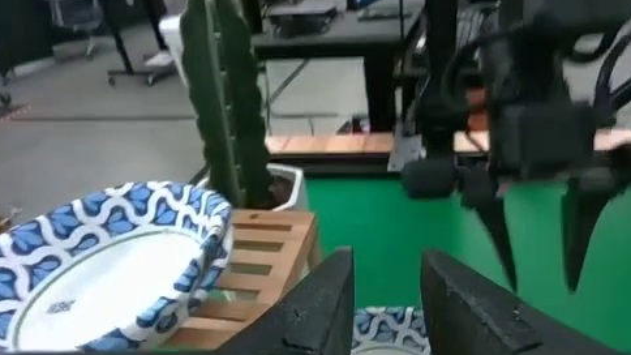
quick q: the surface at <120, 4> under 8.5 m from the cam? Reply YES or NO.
YES
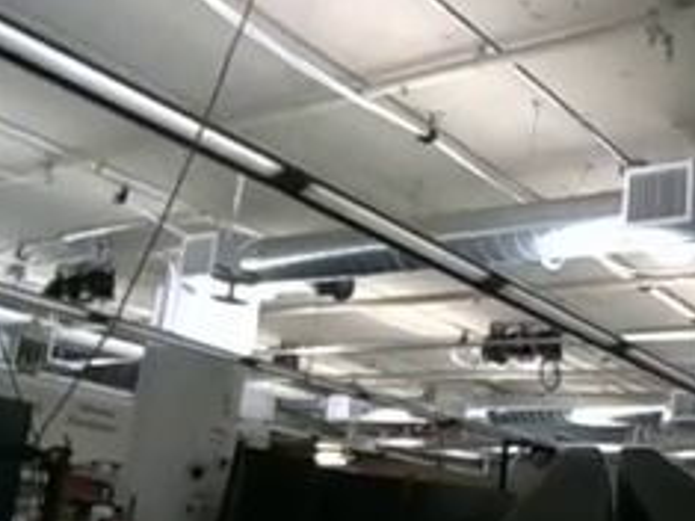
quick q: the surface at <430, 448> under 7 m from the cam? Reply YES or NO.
YES
